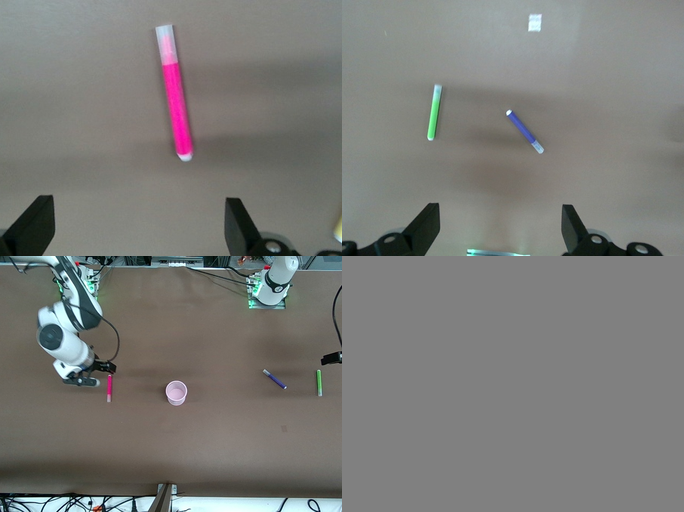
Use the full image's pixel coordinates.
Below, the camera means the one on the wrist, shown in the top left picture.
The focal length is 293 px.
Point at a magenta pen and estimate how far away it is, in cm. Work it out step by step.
Pixel: (173, 92)
Edges: (163, 26), (186, 161)
Size in pixels = sqrt((186 - 163)^2 + (161 - 26)^2) = 137 px
Real size ≈ 13.2 cm
Distance from the camera = focal length * real size / size in pixels = 293 * 13.2 / 137 = 28.2 cm
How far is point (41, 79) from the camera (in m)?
0.288
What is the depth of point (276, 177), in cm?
29.5
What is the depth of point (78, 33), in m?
0.275
